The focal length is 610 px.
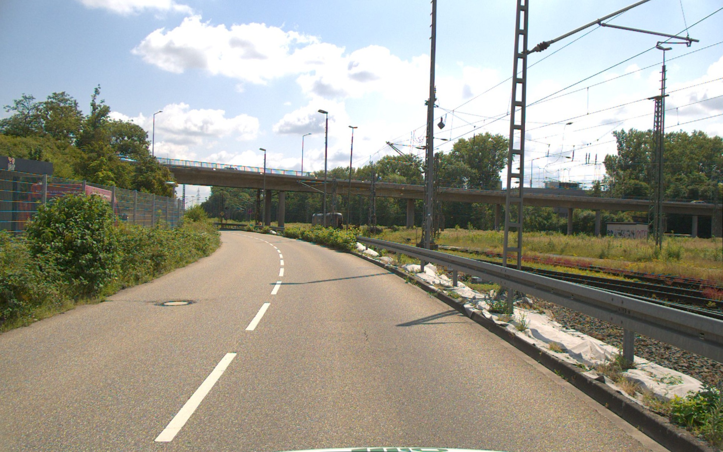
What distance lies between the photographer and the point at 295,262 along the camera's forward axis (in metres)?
23.0

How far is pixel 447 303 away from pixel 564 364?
5335mm

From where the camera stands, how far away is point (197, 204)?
57707 mm

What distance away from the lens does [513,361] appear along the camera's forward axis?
6802mm

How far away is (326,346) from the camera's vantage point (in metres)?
7.44

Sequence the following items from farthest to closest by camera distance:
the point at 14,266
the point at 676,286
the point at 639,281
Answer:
the point at 639,281
the point at 676,286
the point at 14,266

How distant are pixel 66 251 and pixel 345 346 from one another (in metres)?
6.38

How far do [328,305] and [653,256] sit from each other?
24795 mm

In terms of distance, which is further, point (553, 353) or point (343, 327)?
point (343, 327)

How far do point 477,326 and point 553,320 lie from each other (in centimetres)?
186

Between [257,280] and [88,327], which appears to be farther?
[257,280]

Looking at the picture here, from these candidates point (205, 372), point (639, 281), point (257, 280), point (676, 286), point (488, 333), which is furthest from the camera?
point (639, 281)

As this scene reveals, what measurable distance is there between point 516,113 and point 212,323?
7.79m

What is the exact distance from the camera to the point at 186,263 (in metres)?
20.9

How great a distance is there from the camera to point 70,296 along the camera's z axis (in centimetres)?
1089

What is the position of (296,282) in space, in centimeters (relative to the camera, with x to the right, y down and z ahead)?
(-180, 146, 1551)

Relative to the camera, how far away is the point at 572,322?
11106 millimetres

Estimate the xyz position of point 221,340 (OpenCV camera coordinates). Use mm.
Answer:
(-1893, 1462, 7895)

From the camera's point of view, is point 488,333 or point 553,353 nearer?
point 553,353

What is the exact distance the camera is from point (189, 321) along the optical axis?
30.5 ft

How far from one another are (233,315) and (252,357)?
323 cm

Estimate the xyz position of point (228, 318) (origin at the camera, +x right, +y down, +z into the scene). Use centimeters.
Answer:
(-222, 146, 967)

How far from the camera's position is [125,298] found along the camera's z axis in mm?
12084
